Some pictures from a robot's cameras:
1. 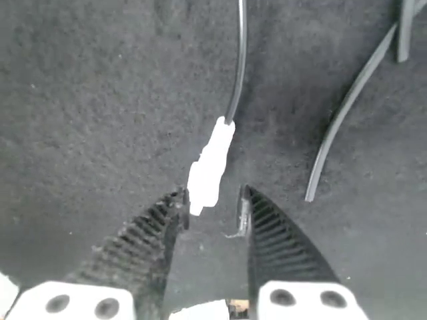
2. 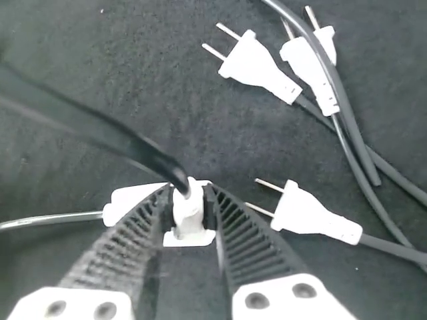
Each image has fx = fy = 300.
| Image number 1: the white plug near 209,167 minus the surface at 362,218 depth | -28 mm |
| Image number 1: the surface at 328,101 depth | 126 mm |
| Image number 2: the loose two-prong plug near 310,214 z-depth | 141 mm |
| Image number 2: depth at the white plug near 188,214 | 117 mm |
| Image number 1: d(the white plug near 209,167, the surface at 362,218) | 94 mm |
